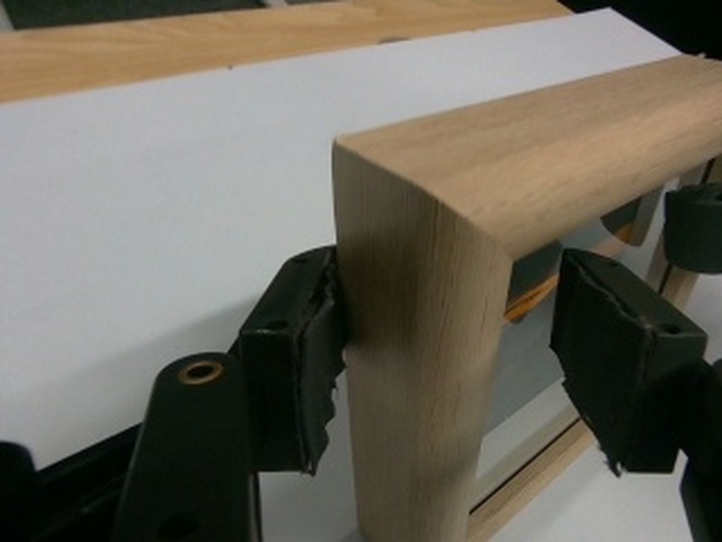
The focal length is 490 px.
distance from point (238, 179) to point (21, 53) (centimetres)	16.8
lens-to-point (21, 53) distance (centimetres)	29.2
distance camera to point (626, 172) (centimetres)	9.2
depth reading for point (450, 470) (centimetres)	8.6
